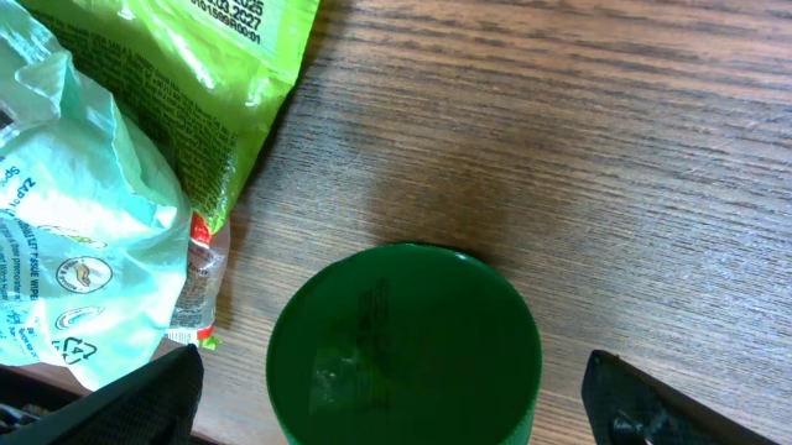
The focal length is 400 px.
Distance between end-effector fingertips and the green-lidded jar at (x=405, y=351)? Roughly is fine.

5mm

